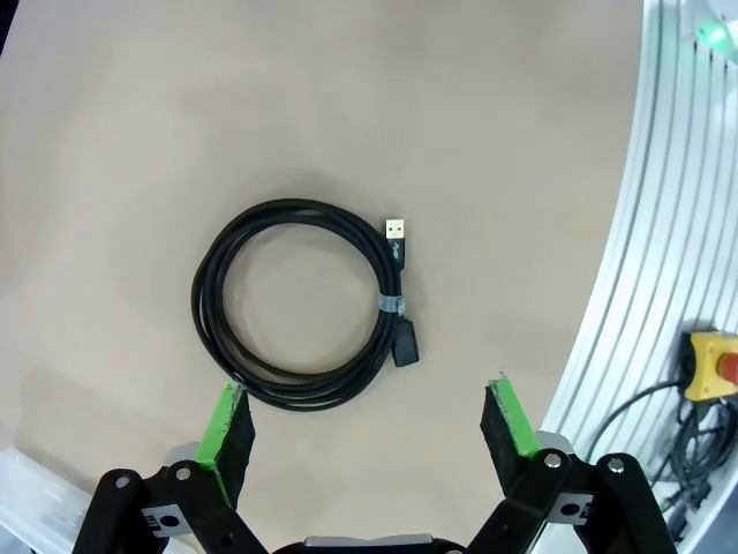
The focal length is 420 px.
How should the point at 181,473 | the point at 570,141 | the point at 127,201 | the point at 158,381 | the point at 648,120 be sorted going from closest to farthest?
the point at 181,473 < the point at 570,141 < the point at 127,201 < the point at 158,381 < the point at 648,120

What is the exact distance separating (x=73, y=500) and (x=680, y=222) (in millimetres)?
764

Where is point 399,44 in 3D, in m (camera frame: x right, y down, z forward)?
(0.022, -0.164, 0.253)

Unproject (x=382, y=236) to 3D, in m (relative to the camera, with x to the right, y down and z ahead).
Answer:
(0.010, -0.032, 0.281)

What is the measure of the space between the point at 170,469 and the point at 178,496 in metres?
0.012

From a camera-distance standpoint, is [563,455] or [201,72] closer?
[563,455]

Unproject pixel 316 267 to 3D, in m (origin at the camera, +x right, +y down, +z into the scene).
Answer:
(-0.035, -0.012, 0.287)

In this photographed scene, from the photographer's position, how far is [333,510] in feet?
1.077

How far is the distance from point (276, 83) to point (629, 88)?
0.851 ft

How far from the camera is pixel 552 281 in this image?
278mm

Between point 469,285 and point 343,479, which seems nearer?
point 469,285

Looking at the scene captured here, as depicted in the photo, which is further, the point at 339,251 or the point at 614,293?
the point at 614,293

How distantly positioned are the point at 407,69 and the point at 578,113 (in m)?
0.124

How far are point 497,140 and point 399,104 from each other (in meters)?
0.070

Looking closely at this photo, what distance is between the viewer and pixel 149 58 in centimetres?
26.3

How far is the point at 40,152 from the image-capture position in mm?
284

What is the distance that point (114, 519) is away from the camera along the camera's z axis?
73 mm

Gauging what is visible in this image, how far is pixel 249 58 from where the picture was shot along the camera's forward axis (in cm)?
26.1

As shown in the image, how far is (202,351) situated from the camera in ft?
1.006

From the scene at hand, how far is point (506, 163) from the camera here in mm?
265

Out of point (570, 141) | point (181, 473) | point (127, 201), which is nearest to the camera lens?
point (181, 473)

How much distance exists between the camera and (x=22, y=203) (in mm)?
295

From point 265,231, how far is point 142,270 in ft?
0.362
